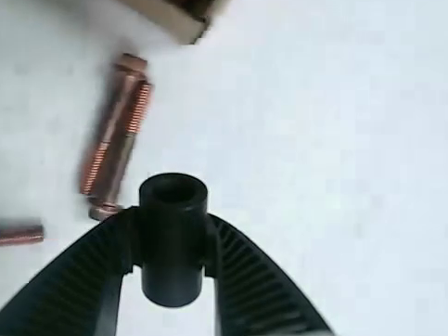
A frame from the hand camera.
Q: Planning a pinch grasp on the upright black sleeve located at <173, 212>: how wide is it in inches? Number only.
A: 0.9
Q: camera to the upright black sleeve located at <173, 212> distance pls
Use inches. Number only.
A: 4.6
Q: I'm curious how long the upright black sleeve located at <173, 212> is. Use inches. Number only.
A: 1.7
